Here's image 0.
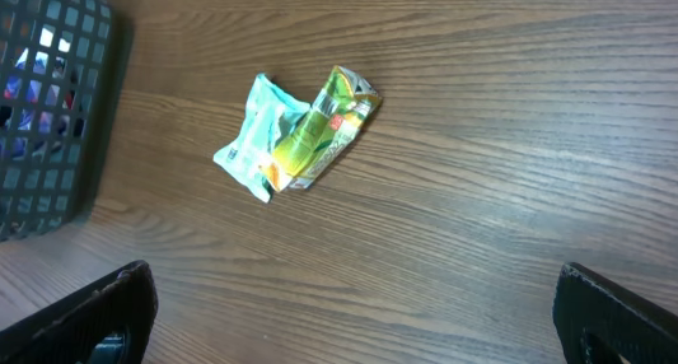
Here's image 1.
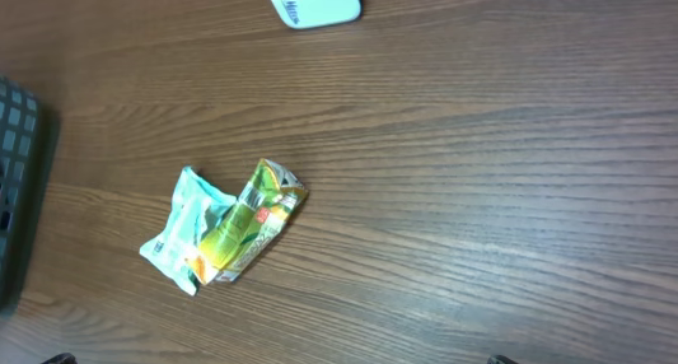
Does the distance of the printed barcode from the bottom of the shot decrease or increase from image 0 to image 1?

decrease

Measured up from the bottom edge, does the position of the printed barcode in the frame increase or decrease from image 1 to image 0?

increase

